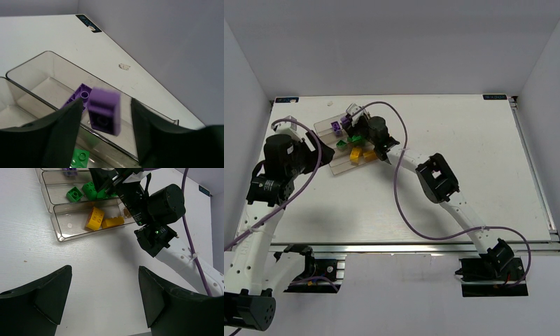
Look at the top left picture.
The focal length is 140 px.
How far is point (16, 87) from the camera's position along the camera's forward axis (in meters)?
0.163

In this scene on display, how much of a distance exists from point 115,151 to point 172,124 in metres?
0.094

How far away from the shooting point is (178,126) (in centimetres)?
7.8

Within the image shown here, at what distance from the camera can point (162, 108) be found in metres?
0.290

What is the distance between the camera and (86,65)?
308 millimetres

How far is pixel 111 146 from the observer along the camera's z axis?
0.487 ft

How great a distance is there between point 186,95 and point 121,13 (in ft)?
0.868

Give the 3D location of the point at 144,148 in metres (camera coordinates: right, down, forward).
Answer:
(0.020, 0.039, 0.086)

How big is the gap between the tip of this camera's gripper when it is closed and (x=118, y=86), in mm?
148

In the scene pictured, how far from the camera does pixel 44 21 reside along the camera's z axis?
37.4cm

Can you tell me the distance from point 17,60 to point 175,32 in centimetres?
32.1

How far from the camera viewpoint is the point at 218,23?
0.756 ft

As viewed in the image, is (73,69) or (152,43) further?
(152,43)

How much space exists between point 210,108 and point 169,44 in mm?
159

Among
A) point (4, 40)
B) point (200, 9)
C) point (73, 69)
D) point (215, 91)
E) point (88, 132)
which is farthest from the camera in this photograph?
point (4, 40)

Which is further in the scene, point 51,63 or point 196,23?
point 196,23

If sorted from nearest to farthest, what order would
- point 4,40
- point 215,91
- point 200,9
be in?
point 200,9 < point 215,91 < point 4,40

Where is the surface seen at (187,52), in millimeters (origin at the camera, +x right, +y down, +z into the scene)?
(154, -69, 278)

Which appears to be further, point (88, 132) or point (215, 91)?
point (215, 91)

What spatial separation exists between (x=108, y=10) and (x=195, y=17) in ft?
0.779

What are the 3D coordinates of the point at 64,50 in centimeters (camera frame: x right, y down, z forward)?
(-11.3, -8.5, 32.0)

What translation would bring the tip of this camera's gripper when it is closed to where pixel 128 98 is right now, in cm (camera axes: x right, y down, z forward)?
(3.1, 0.3, 5.7)

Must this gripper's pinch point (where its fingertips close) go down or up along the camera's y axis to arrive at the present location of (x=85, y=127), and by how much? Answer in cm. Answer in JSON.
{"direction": "down", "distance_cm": 2.9}

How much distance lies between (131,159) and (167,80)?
231 mm

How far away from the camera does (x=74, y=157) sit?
0.162 m

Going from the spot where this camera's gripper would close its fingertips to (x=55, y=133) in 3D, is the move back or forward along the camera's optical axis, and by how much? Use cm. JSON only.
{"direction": "back", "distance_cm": 7.0}

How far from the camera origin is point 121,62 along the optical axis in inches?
13.92
